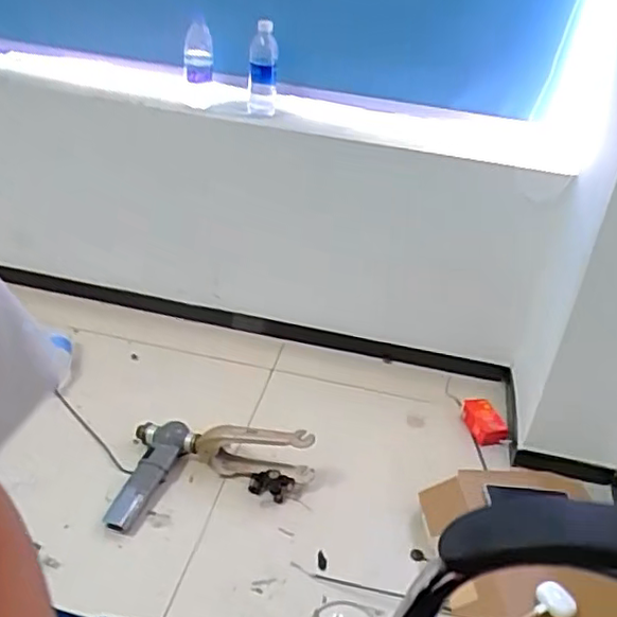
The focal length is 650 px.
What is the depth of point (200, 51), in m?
1.431
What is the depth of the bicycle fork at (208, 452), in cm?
123.9
